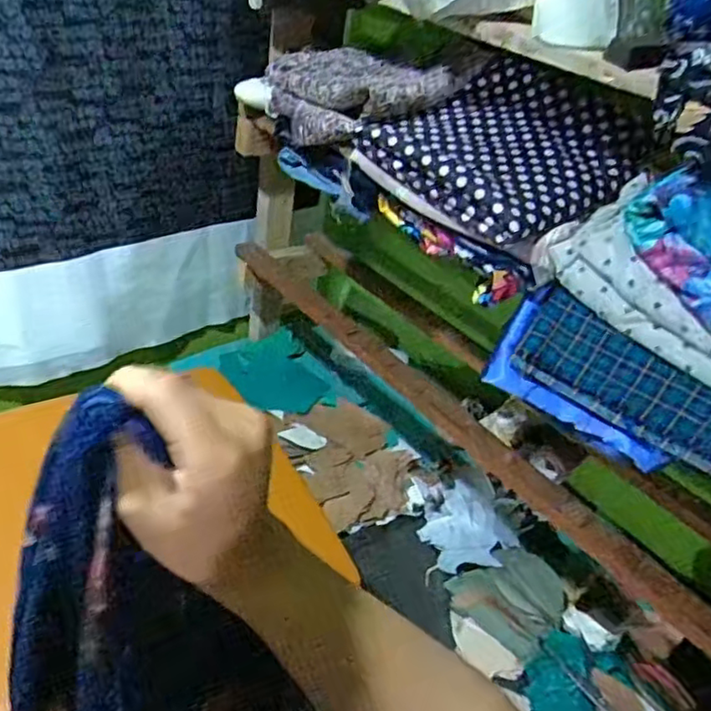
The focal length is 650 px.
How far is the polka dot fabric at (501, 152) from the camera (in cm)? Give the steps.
Endpoints: (352, 143), (651, 139)
Physical span ≈ 32.7 cm
Span in the image = √((651 − 352)² + (143 − 139)²) = 299 px
Depth = focal length × physical span ÷ span in the image = 650 × 32.7 ÷ 299 = 71.1 cm
